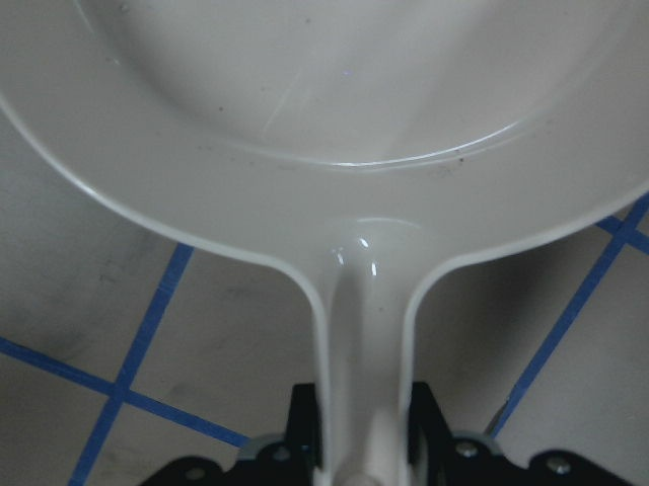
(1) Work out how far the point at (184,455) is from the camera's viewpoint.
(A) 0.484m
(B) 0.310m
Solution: B
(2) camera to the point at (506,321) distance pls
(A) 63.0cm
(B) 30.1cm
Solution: B
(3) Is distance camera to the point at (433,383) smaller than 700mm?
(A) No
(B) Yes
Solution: B
